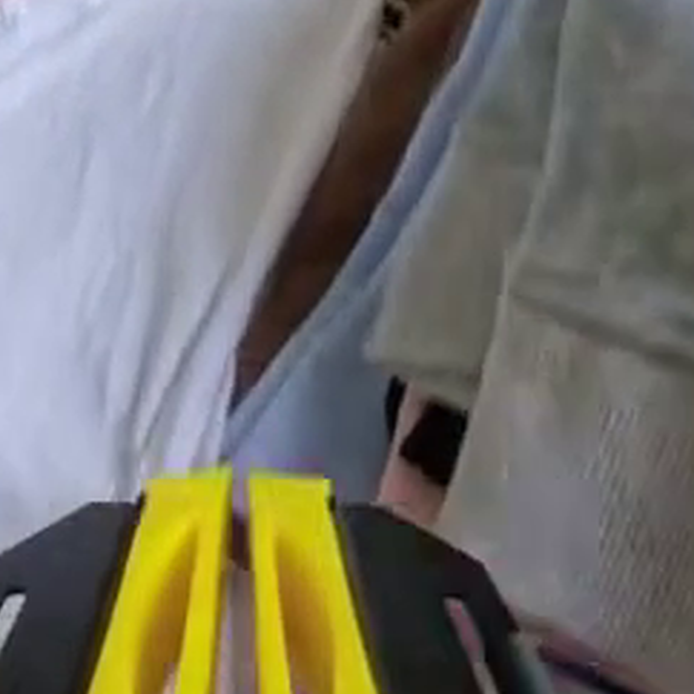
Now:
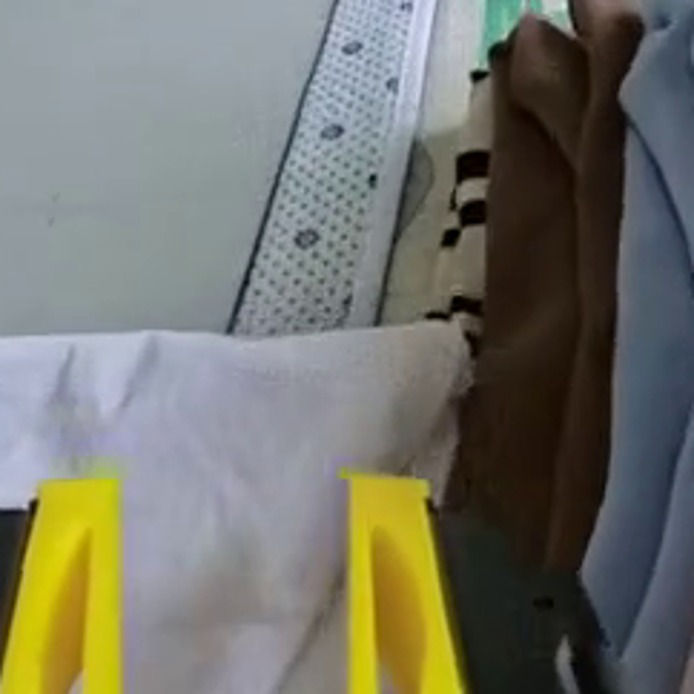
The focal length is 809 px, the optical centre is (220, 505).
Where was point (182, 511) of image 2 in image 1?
[195, 65]
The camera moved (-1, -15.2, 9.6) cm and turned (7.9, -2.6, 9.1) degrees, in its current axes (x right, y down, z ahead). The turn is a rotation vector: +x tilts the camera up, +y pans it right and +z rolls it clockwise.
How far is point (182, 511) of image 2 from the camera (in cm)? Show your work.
Same point in image 1: (195, 65)
Lens distortion: too large to triangulate
Depth by eye: about 26.9 cm
